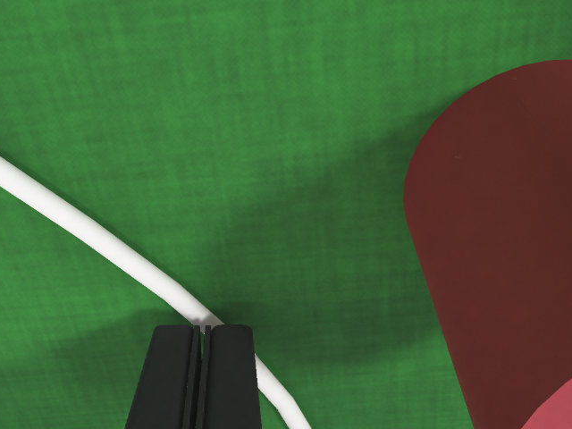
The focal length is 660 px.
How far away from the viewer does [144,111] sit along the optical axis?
0.110 meters

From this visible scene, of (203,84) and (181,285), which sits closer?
(203,84)

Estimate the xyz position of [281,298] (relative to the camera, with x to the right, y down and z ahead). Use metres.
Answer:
(-0.001, 0.017, 0.134)

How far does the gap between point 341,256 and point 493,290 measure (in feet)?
0.165

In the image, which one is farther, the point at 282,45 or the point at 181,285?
the point at 181,285

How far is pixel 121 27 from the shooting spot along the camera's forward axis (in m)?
0.102

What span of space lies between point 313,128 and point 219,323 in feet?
0.151

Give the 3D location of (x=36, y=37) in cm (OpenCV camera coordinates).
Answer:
(-3.9, -2.8, 10.3)

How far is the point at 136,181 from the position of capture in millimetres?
118

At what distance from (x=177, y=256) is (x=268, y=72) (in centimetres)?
4.1

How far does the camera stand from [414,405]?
0.152 m

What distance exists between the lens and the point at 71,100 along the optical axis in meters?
0.109

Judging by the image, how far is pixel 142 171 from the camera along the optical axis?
0.382 feet

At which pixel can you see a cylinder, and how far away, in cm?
[539, 245], 7.7 cm

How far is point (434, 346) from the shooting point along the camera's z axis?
0.466 feet

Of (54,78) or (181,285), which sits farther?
(181,285)

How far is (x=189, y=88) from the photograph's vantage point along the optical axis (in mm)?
108

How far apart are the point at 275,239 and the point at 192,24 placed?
0.043 meters
